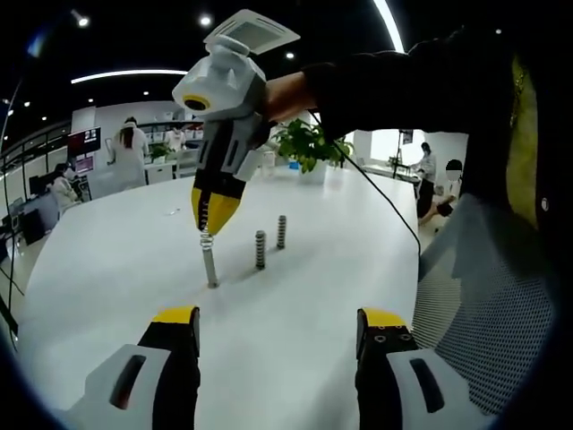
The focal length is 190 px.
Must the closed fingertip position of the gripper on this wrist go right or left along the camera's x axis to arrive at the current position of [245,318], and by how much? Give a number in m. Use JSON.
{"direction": "left", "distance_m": 0.044}

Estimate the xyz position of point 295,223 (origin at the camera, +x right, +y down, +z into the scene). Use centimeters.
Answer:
(3.3, 0.2, 45.0)

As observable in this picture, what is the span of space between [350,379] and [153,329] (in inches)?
6.38

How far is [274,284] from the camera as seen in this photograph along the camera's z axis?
247mm

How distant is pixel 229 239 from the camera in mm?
358

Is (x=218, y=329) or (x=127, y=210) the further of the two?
(x=127, y=210)

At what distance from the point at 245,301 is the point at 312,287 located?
0.092m

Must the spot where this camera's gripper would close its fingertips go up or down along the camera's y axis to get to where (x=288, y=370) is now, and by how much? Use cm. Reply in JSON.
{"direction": "down", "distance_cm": 7.4}

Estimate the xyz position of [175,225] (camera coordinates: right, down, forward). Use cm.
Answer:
(-25.6, 0.6, 40.4)

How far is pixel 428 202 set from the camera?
2.546 m

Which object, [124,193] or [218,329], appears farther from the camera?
[124,193]

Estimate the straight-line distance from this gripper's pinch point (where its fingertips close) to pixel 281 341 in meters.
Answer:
0.077

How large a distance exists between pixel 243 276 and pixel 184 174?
116.39 inches

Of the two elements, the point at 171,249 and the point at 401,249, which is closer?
the point at 171,249

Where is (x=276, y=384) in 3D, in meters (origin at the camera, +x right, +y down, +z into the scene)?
(-0.005, 0.138, 0.118)

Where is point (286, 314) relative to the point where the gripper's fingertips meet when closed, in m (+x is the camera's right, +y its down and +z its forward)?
(0.001, 0.046, 0.082)

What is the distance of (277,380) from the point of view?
12.2 cm

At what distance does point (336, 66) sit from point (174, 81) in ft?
18.361

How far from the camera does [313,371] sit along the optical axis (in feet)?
0.430

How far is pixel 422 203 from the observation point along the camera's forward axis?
257.0 cm

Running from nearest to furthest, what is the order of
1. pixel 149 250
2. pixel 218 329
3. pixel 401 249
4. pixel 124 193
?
pixel 218 329 → pixel 149 250 → pixel 401 249 → pixel 124 193

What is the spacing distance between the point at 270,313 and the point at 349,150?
2.937 ft

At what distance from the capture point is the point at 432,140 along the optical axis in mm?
3073

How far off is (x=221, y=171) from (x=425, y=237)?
112.35 inches

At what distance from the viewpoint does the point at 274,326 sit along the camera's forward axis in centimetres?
18.2

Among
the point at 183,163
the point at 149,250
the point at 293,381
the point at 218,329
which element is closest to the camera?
the point at 293,381

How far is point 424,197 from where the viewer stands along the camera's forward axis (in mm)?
2550
